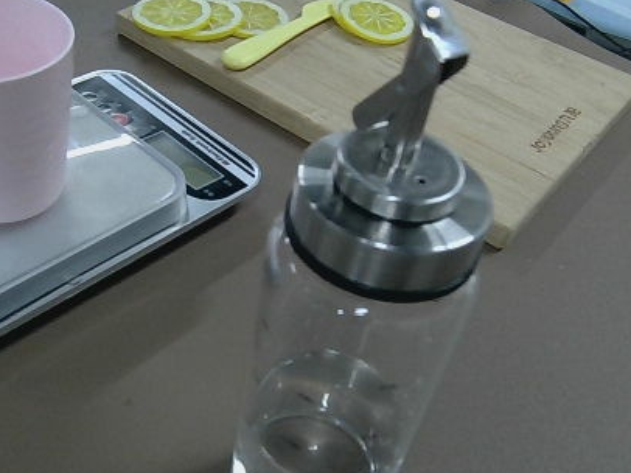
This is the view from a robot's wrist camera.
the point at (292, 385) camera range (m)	0.207
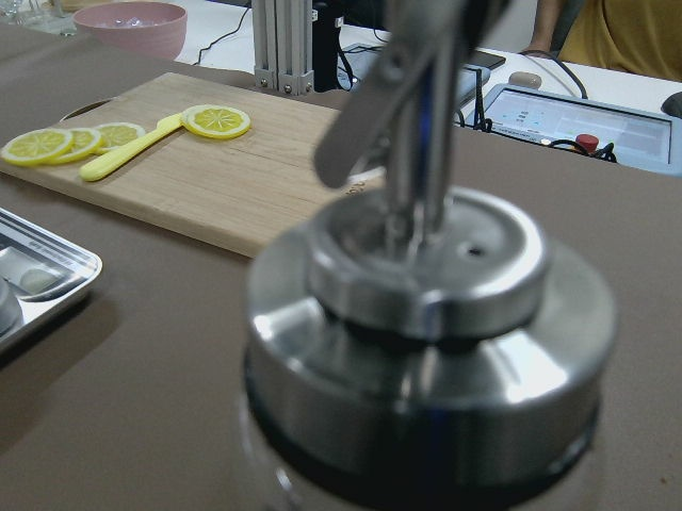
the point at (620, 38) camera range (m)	1.340
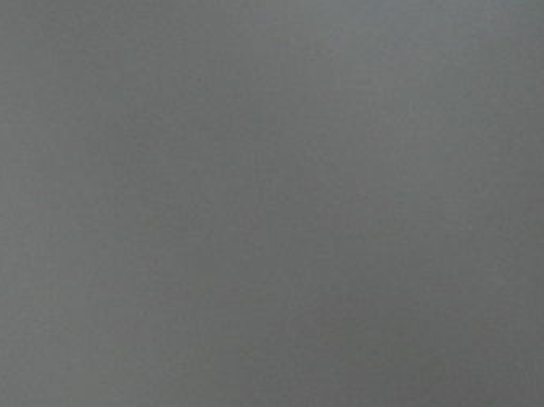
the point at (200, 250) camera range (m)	0.435
